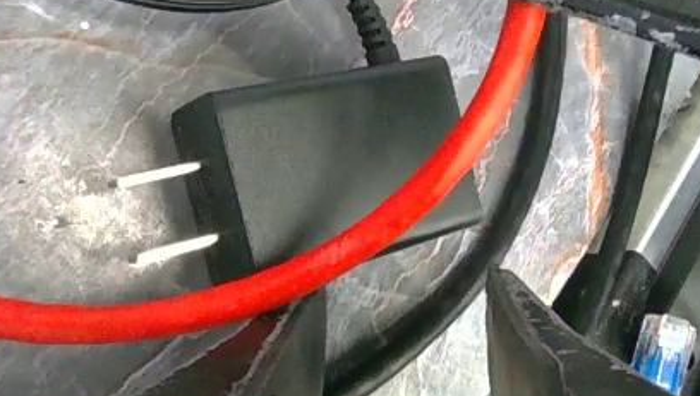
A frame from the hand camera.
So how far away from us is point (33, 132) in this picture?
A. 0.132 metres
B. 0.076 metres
A
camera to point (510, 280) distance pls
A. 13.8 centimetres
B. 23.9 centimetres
A
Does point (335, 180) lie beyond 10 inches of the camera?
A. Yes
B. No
B
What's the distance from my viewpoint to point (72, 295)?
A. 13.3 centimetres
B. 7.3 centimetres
A
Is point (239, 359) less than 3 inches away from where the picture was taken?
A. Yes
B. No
B
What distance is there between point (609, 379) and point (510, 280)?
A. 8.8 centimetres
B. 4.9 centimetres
B
